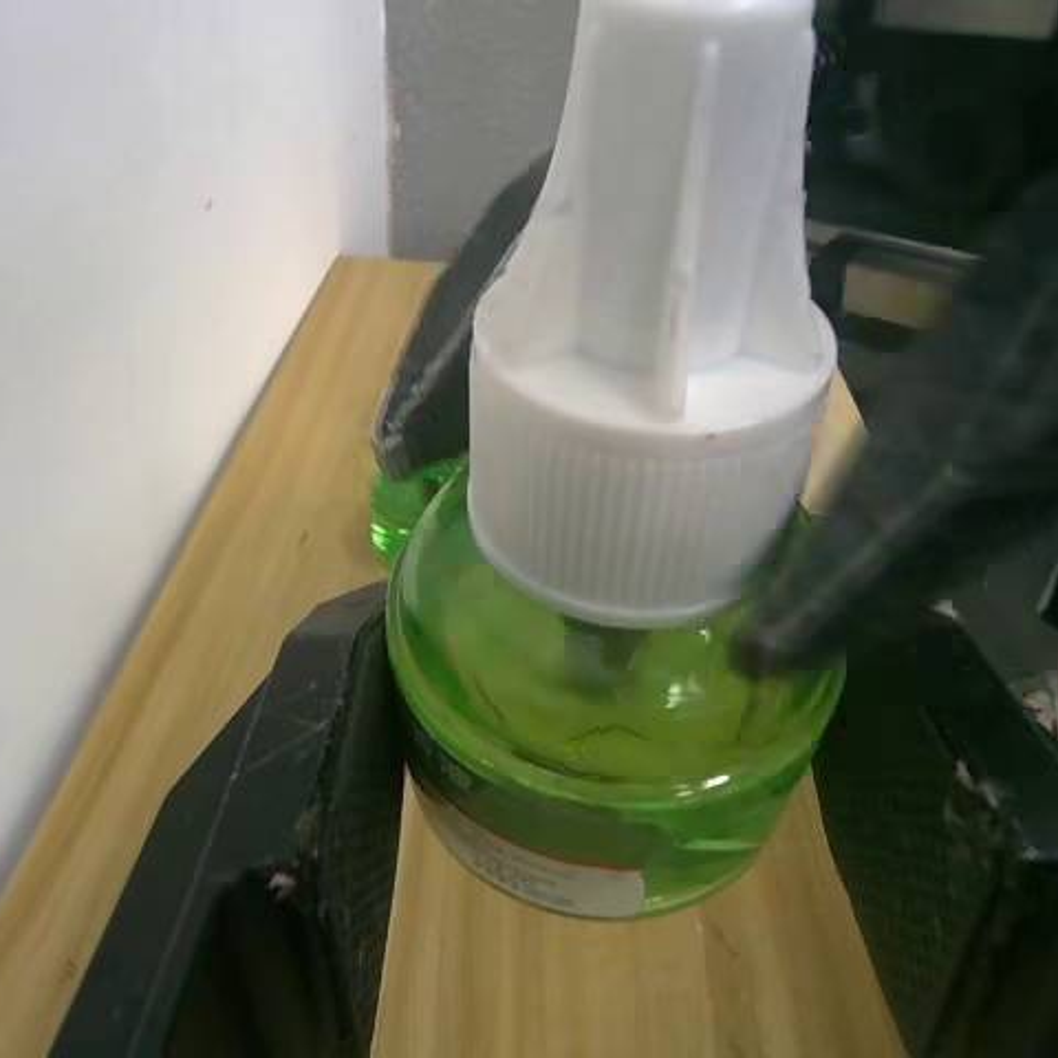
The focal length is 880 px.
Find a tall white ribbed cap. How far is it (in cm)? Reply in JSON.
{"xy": [653, 358], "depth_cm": 5.5}
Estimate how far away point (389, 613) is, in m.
0.074
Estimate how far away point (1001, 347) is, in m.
0.067
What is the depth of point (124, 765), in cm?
25.0
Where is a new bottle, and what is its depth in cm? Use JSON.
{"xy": [600, 765], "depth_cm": 6.5}
